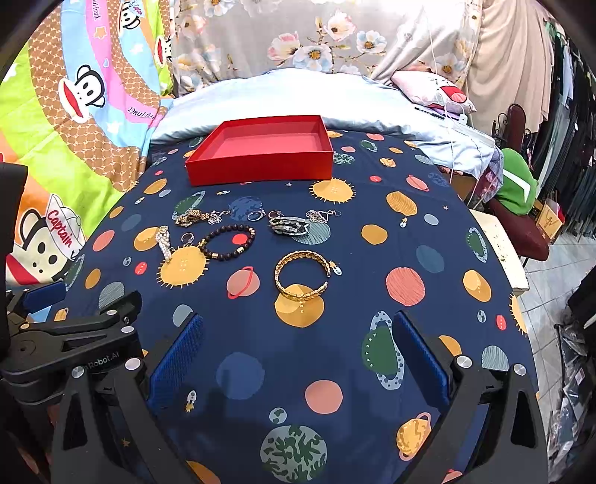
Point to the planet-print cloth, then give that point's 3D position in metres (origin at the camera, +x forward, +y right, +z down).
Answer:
(373, 231), at (0.283, 0.094, -0.025)

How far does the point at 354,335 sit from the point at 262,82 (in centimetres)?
123.1

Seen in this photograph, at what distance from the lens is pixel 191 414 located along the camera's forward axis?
0.142 m

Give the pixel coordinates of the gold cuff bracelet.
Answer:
[303,277]

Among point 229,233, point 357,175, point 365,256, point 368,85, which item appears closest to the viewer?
point 365,256

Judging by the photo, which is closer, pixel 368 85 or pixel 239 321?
pixel 239 321

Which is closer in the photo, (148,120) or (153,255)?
(153,255)

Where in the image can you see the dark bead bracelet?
(229, 241)

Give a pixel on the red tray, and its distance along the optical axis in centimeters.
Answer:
[260, 169], 34.4 centimeters

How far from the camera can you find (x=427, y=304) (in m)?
0.211

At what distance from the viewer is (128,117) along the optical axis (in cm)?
50.2

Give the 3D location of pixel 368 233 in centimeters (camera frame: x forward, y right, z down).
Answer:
(28.0, 8.7, -2.1)

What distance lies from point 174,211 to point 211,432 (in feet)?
0.999

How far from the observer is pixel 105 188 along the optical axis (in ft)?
1.244

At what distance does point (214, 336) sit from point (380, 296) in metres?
0.165

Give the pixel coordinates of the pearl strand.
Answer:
[164,241]

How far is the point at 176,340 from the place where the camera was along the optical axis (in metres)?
0.082

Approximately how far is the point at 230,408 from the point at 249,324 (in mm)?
81

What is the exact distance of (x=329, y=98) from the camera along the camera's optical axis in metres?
0.713

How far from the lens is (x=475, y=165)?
549 millimetres

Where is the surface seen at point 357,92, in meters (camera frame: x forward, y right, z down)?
(0.869, 0.270, -0.741)

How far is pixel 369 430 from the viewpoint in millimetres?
136
